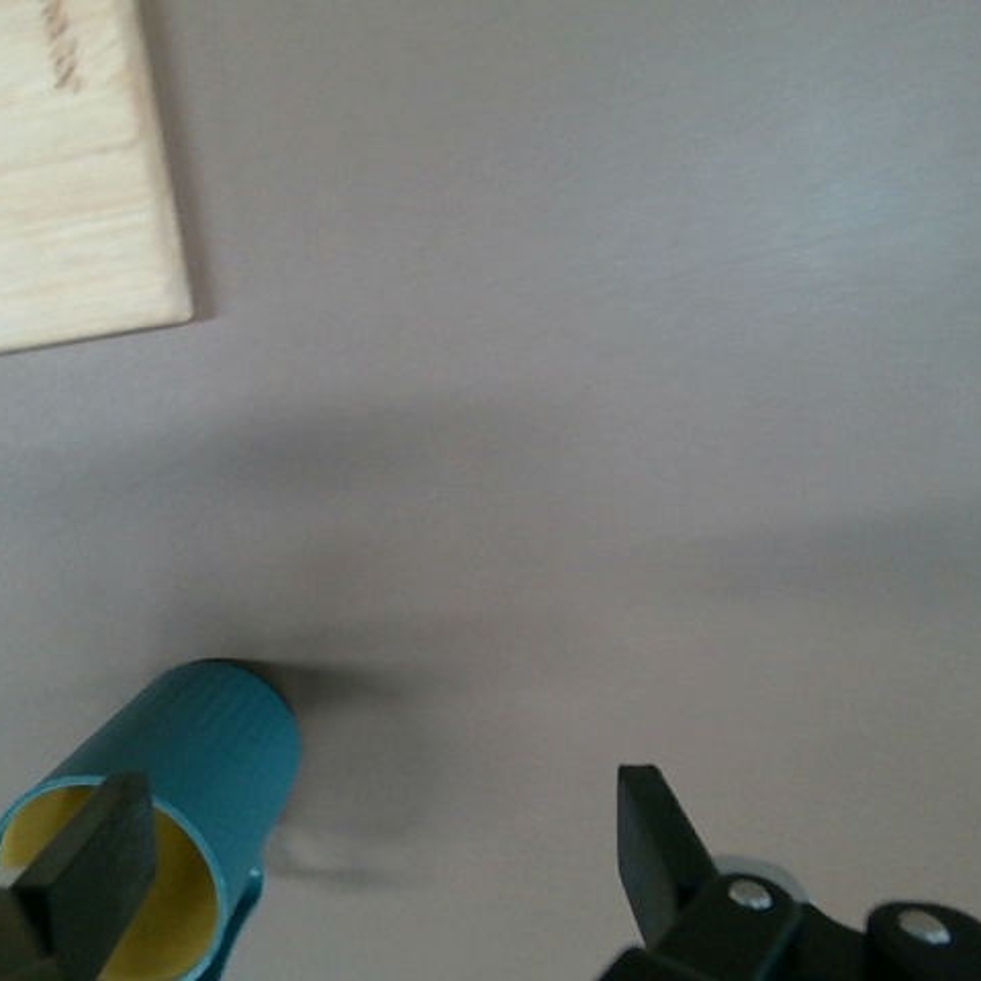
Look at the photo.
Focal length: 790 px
Right now, the cutting board located at (27, 229) is 25.5 centimetres from the gripper tips.
